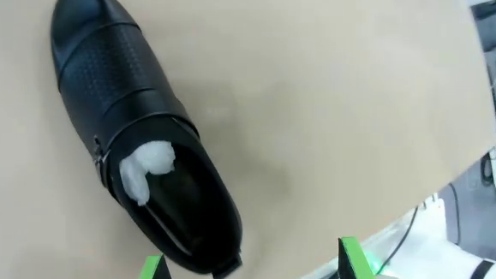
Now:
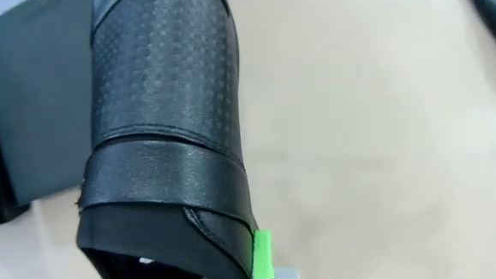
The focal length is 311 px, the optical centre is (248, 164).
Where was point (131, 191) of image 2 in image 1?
moved
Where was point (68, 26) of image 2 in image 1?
out of view
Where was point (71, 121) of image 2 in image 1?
out of view
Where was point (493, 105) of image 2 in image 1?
out of view
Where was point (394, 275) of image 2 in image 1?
hidden
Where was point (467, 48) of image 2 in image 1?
out of view
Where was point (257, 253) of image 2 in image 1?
moved
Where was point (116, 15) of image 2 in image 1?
moved
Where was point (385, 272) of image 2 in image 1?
hidden
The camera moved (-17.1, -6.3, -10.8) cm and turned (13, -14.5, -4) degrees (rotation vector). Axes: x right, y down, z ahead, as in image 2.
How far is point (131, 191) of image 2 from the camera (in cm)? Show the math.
In image 1: it moved, so can't triangulate
Estimated depth ~ 9.0 cm
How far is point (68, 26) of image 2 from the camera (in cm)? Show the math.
In image 1: out of view, so can't triangulate
Estimated depth ~ 29.1 cm
